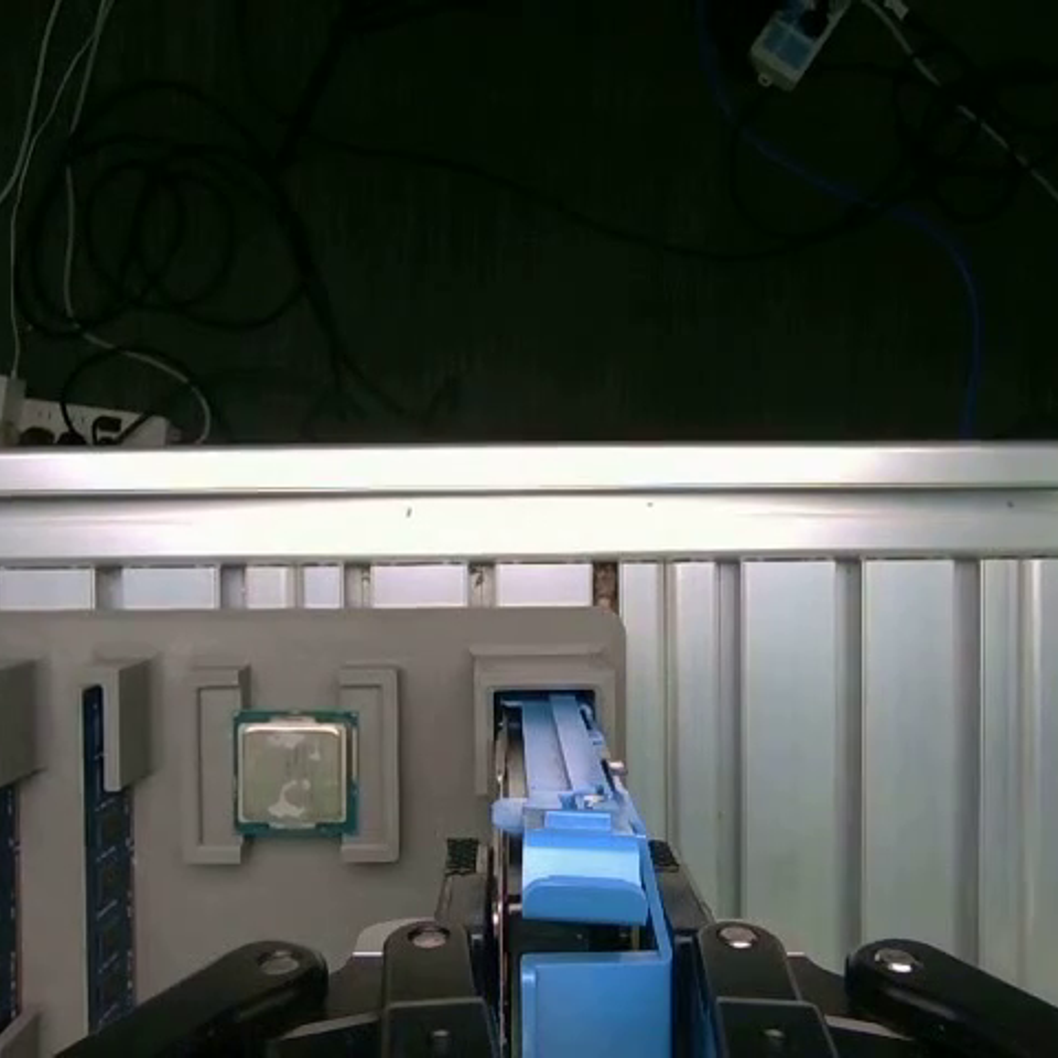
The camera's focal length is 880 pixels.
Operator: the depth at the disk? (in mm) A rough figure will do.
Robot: 146 millimeters
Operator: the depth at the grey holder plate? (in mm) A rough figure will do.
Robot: 273 millimeters
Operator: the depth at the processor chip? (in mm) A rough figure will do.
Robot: 260 millimeters
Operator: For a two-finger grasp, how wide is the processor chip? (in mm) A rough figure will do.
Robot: 36 millimeters
